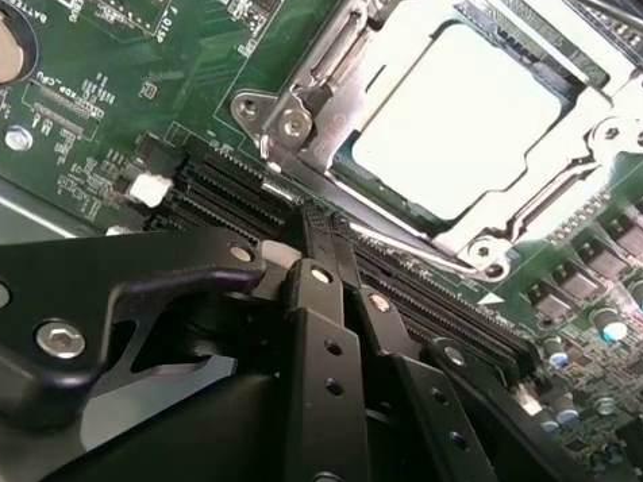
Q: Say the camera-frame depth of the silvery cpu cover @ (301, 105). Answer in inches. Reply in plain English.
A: 5.6 inches or so.
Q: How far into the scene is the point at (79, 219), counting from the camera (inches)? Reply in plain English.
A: Depth: 6.6 inches.
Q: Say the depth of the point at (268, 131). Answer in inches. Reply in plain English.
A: 5.8 inches from the camera.
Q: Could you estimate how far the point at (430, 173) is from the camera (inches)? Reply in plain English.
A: About 5.9 inches.
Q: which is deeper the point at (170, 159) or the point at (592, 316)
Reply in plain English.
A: That's the point at (592, 316).
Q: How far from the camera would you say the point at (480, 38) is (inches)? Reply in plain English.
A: Around 5.2 inches.
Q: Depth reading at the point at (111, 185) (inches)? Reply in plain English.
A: 6.4 inches from the camera.
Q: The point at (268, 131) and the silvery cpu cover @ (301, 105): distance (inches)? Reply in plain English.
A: About 0.5 inches, straight-line.
